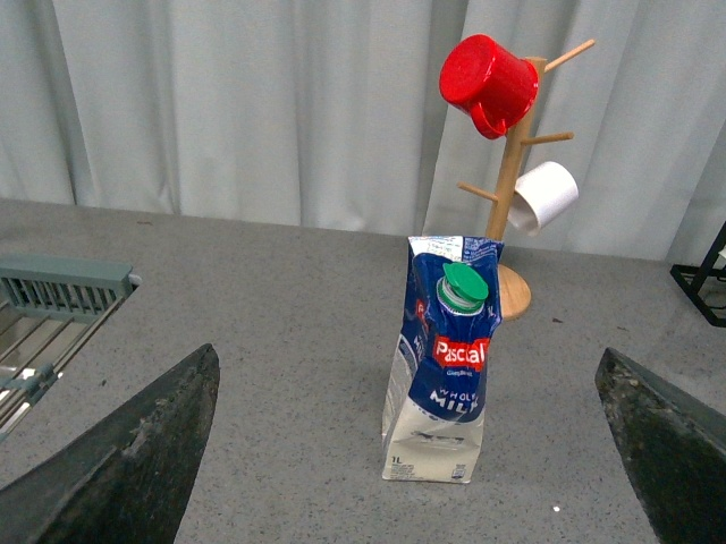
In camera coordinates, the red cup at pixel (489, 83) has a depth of 40.6 centimetres.
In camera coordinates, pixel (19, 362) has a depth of 53.5 centimetres.
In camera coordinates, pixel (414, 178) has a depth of 67.7 centimetres.
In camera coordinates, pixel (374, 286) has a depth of 61.4 centimetres.
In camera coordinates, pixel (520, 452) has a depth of 41.0 centimetres.
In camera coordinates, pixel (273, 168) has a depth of 69.2 centimetres.
